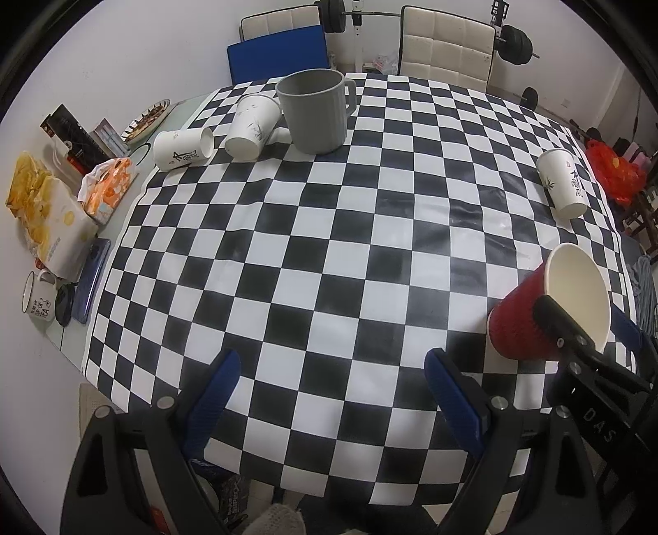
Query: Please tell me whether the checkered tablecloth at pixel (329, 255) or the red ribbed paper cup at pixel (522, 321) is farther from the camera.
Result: the checkered tablecloth
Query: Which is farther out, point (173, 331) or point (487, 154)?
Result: point (487, 154)
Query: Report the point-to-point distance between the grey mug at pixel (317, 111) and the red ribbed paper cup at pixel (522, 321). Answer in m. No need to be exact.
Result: 0.30m
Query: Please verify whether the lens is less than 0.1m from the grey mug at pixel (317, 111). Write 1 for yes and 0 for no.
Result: 0
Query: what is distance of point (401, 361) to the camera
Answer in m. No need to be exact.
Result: 0.23m
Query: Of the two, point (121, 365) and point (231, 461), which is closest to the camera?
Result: point (231, 461)
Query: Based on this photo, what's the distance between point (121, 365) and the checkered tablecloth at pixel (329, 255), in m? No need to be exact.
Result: 0.33m
